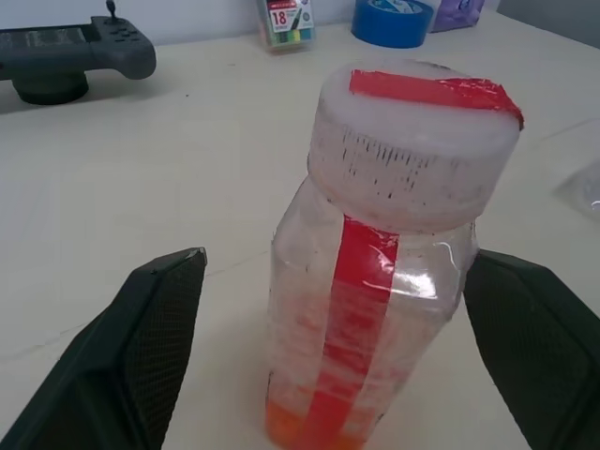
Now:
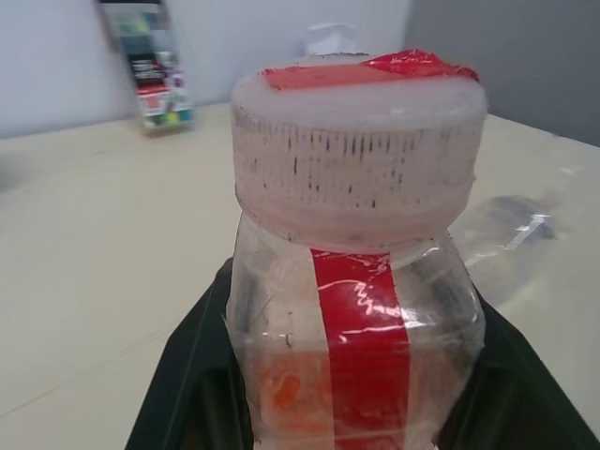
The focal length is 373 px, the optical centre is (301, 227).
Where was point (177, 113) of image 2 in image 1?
[300, 32]
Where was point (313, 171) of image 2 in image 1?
moved
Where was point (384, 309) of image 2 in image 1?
moved
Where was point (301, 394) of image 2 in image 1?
moved
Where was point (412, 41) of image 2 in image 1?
out of view
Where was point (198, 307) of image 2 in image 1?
on the gripper
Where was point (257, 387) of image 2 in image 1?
moved
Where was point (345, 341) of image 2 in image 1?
moved
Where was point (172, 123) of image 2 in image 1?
[294, 41]
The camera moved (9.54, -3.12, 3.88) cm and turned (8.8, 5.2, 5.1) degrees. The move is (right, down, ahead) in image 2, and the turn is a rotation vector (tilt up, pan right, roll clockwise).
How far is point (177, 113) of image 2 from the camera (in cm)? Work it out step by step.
Same point in image 1: (300, 32)
Lens distortion: small
Corrected for the turn = (300, 32) rotated by (-8.8, -5.2, -5.1) degrees = (253, 101)
Disparity in x = 253 - 177 = 76 px
Pixels from centre = 253 - 301 = -48 px
Depth = (focal length * move right - pixels from centre * move ahead) / disparity = (373 * 9.54 - (-48) * 3.88) / 76 = (3558.42 - (-186.24)) / 76 = 3744.66 / 76 = 49.3 cm
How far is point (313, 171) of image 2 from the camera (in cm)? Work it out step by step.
Same point in image 1: it moved, so can't triangulate
Estimated depth ≈ 5.6 cm
